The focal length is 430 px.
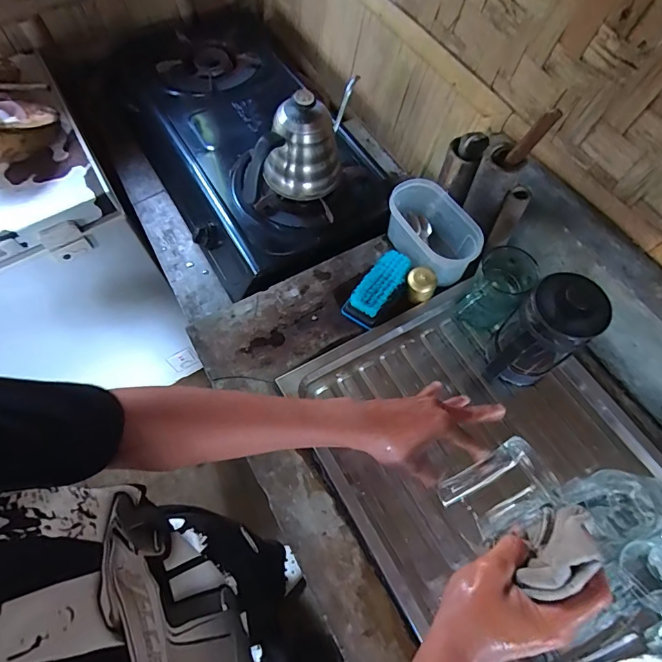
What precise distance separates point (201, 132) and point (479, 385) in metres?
0.723

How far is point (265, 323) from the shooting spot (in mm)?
661

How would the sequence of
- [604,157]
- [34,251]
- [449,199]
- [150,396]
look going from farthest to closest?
[34,251] > [449,199] > [604,157] > [150,396]

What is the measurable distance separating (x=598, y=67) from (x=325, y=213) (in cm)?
43.2

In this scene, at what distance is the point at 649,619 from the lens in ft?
1.444

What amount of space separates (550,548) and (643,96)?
1.756 feet

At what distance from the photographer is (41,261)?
32.98 inches

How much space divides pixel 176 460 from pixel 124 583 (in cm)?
11.2

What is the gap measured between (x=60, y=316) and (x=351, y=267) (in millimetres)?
688

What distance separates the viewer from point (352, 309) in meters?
0.664

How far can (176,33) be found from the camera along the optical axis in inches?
39.94

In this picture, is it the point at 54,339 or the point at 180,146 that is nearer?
the point at 180,146

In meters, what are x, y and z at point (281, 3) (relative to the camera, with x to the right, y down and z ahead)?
(-0.128, -0.847, 1.108)

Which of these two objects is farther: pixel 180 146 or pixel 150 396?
pixel 180 146

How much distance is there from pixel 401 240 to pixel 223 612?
565 millimetres

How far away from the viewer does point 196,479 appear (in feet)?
4.643

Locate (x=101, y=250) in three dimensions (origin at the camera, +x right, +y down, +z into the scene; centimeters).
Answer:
(-48.2, -16.9, 90.0)

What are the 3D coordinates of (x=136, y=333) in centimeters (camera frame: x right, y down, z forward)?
(-50.8, 0.6, 112.0)

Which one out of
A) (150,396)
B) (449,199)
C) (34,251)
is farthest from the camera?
(34,251)

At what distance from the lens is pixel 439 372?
0.760 meters

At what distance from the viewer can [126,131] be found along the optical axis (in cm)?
110.8

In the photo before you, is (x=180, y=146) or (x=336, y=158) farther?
(x=180, y=146)

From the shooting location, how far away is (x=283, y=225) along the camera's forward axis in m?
0.767
